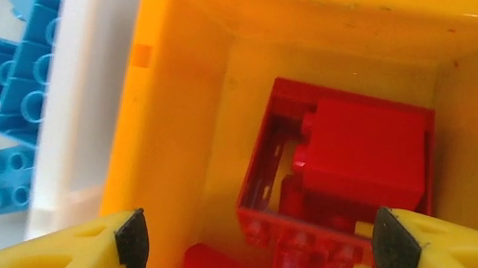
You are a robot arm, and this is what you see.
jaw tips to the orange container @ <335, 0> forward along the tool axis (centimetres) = 4
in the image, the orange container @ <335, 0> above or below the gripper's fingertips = above
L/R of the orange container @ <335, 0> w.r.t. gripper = right
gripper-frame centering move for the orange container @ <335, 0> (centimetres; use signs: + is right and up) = (2, 5)
